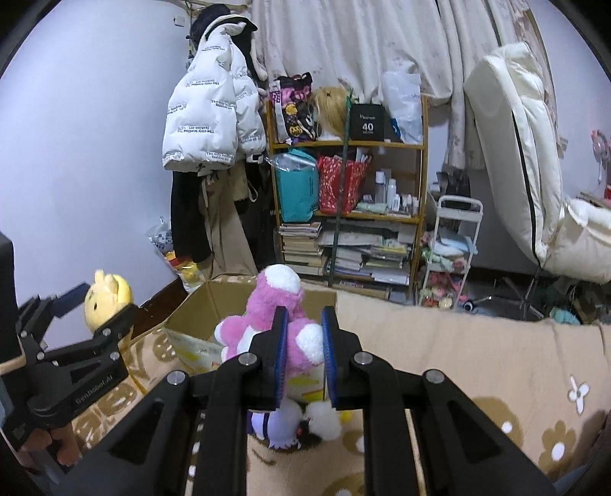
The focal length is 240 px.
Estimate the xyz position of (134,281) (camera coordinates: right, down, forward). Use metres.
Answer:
(-0.901, 0.147, 1.012)

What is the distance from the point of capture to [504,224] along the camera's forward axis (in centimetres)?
69.3

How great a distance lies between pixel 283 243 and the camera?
1185mm

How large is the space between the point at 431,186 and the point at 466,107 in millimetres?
462

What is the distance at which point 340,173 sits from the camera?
0.959 m

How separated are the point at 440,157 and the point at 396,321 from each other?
0.988 metres

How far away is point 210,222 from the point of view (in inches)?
42.73

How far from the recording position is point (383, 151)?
1.114m

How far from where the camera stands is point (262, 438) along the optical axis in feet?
0.784

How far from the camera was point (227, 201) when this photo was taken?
1.075 meters

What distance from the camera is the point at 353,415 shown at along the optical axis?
0.277 m

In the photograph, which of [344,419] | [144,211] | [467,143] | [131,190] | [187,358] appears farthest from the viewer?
[144,211]

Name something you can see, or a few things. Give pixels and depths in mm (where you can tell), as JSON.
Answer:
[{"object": "white cart", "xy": [451, 252], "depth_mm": 825}, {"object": "beige patterned rug", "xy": [477, 363], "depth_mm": 313}, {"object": "box", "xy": [214, 305], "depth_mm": 437}, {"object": "white plush", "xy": [325, 420], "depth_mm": 237}, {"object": "white mattress", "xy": [527, 153]}, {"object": "purple plush", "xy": [283, 424], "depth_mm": 241}]

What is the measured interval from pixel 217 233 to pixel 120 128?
0.783 metres

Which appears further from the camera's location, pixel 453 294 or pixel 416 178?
pixel 416 178

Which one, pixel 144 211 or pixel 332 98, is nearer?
pixel 332 98

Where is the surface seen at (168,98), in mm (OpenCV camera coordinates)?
(-777, -888, 962)

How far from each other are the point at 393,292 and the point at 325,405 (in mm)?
992
